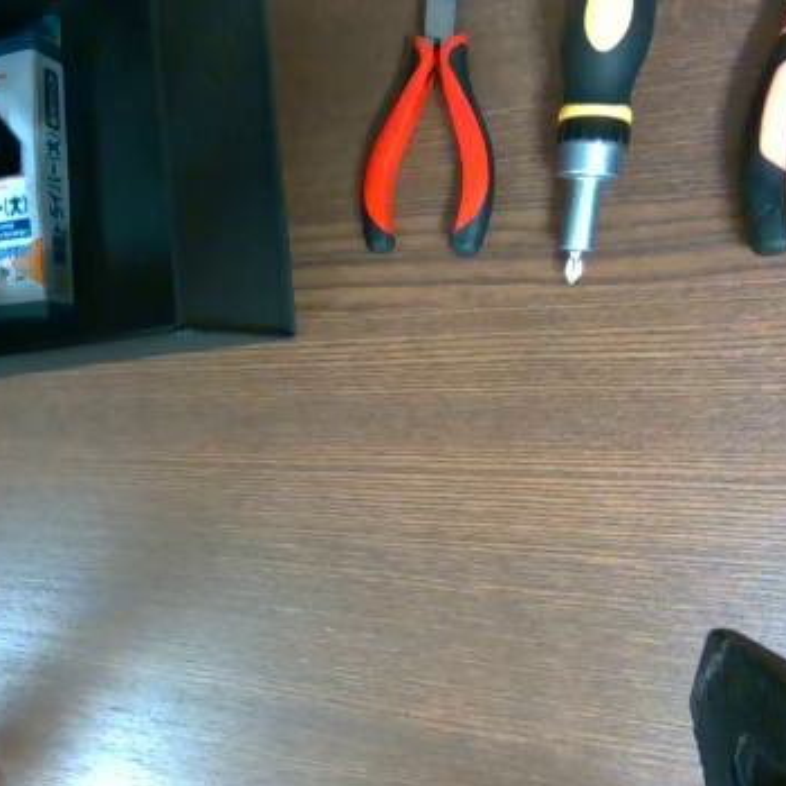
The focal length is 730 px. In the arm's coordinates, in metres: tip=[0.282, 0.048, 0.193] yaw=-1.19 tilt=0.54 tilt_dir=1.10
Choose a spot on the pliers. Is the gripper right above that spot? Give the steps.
Pliers: at (766, 156)
Spot straight below the gripper: (520, 478)
Offset right in the image ≈ 0.079 m
Offset up in the image ≈ 0.111 m
Image right, in the arm's axes = (cos(yaw), sin(yaw)) = (cos(-1.19), sin(-1.19)) = (0.372, -0.928)
Image up, in the arm's axes = (-sin(yaw), cos(yaw)) = (0.928, 0.372)
Move = offset right × image right + offset up × image up = 0.079 × (0.372, -0.928) + 0.111 × (0.928, 0.372) = (0.132, -0.032) m
Target = tip + move = (0.282, 0.048) + (0.132, -0.032) = (0.414, 0.016) m
Length of the move = √(0.132² + (-0.032)²) = 0.136 m
Lined up (within 0.02 m)? 0.136 ≥ 0.02, so no
